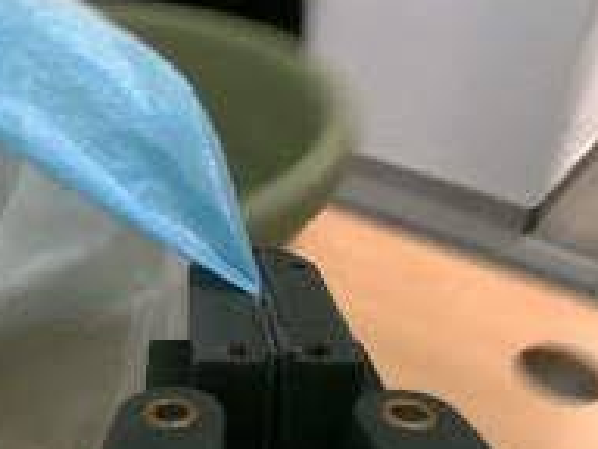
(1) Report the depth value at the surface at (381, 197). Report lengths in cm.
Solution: 195.3 centimetres
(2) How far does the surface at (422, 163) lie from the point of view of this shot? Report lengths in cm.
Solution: 194.7 centimetres
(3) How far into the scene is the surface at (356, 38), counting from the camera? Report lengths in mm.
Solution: 1882 millimetres
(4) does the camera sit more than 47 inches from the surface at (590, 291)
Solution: yes
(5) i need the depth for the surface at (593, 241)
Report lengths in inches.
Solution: 72.5 inches
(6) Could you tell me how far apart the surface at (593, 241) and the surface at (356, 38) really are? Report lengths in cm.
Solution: 79.5 centimetres
